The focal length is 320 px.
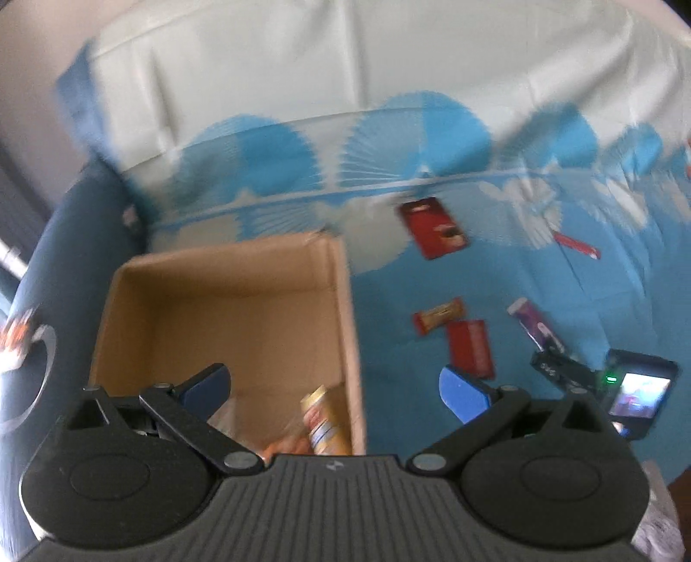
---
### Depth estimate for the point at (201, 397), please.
0.108 m

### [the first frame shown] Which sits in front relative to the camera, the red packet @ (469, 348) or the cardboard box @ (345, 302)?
the cardboard box

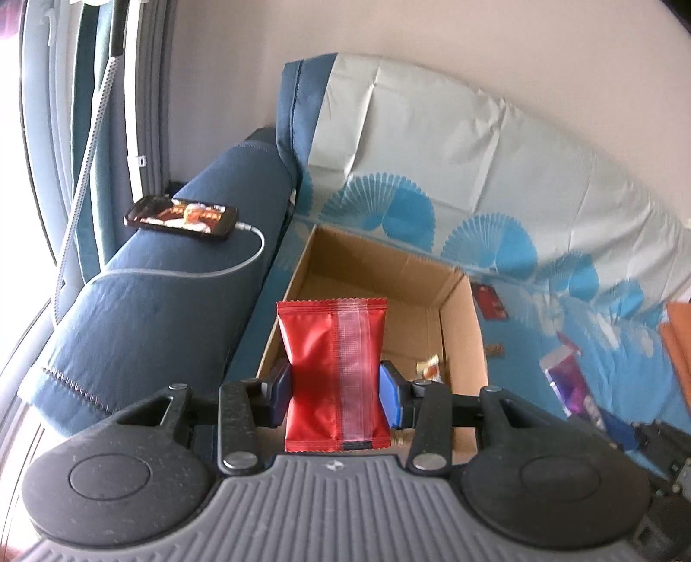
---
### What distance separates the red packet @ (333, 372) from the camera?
0.149 m

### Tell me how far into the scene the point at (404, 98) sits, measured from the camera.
0.601 m

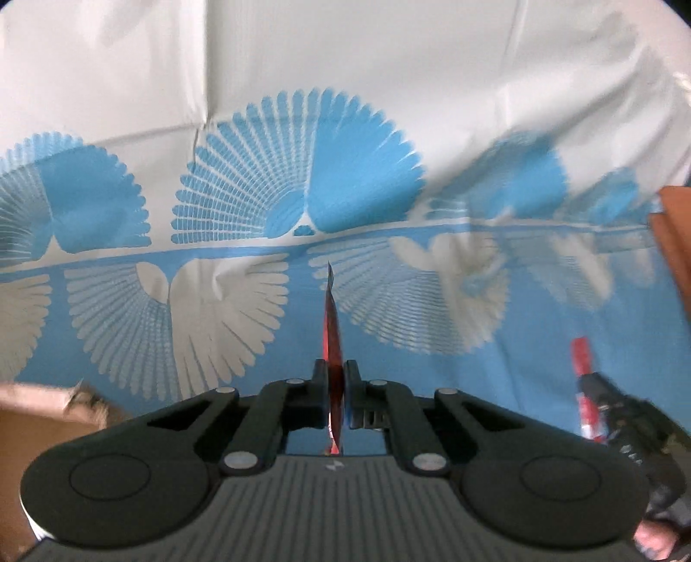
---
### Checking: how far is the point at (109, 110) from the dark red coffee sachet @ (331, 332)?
0.301 m

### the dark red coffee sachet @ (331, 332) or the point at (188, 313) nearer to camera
the dark red coffee sachet @ (331, 332)

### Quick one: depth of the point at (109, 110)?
0.218 m

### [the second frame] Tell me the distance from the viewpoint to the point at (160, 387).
0.265 m

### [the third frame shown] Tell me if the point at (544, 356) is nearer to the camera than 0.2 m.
no

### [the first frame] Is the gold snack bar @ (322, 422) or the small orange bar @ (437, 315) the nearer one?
the gold snack bar

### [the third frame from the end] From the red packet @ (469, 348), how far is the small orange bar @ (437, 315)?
0.061 m

